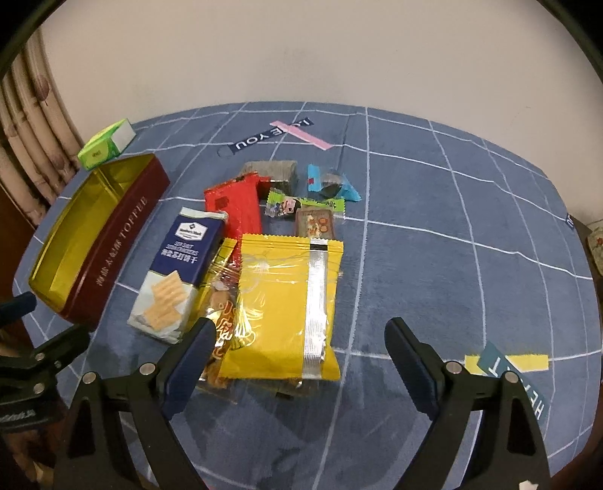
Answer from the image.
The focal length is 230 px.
Question: Need to know the nearer one: the spot at 195,334 or the spot at 302,254. Answer in a sentence.
Answer: The spot at 195,334 is closest.

Question: How far is the spot at 478,316 from me, looking through this camera? Answer in a sentence.
Answer: The spot at 478,316 sits about 16.0 centimeters away.

Question: Quick one: the spot at 318,113 or the spot at 298,272, which is farther out from the camera? Tell me briefly.
Answer: the spot at 318,113

